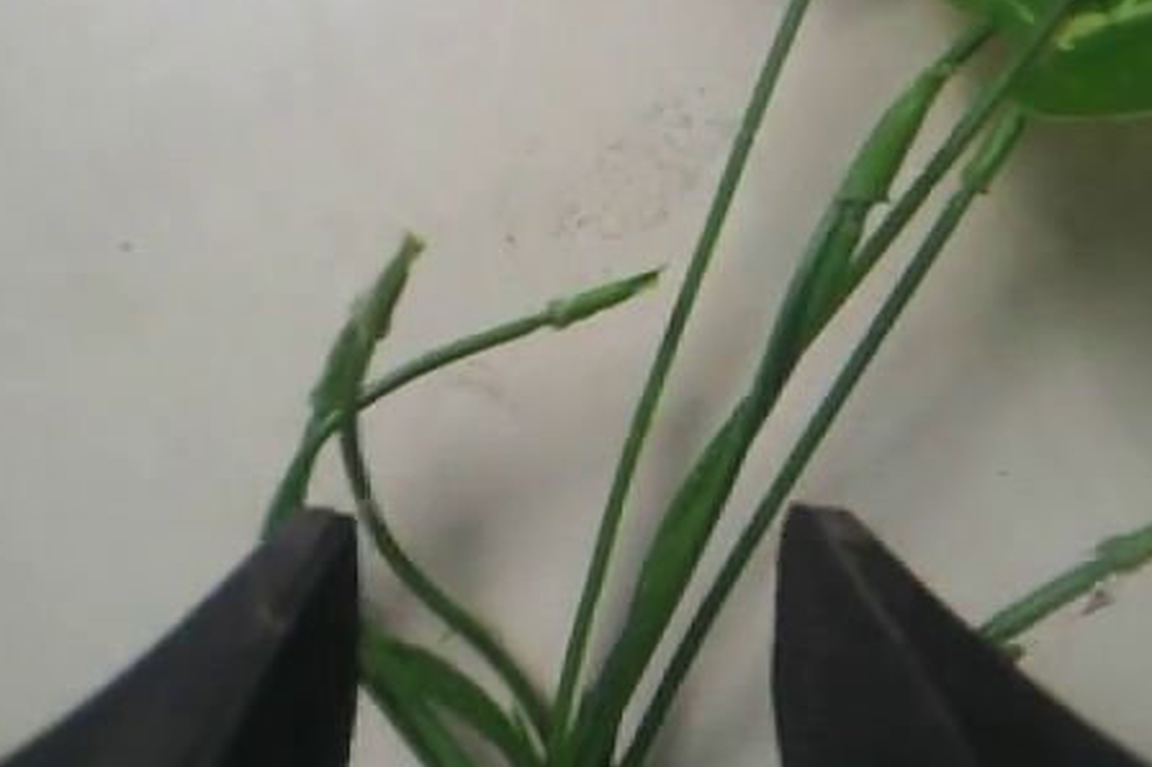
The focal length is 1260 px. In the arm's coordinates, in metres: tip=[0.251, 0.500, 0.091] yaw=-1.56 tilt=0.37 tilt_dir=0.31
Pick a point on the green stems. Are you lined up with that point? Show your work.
Green stems: at (698, 469)
Spot straight below the gripper: (627, 443)
Error right in the picture ≈ 0.013 m
Error up in the picture ≈ -0.003 m
Picture right, in the arm's axes = (cos(yaw), sin(yaw)) = (cos(-1.56), sin(-1.56)) = (0.011, -1.000)
Picture up, in the arm's axes = (-sin(yaw), cos(yaw)) = (1.000, 0.011)
Move = error right × picture right + error up × picture up = 0.013 × (0.011, -1.000) + (-0.003) × (1.000, 0.011) = (-0.003, -0.013) m
New position = tip + move = (0.251, 0.500) + (-0.003, -0.013) = (0.248, 0.487) m
Length of the move = √((-0.003)² + (-0.013)²) = 0.013 m
Lined up (within 0.02 m)? 0.013 < 0.02, so yes
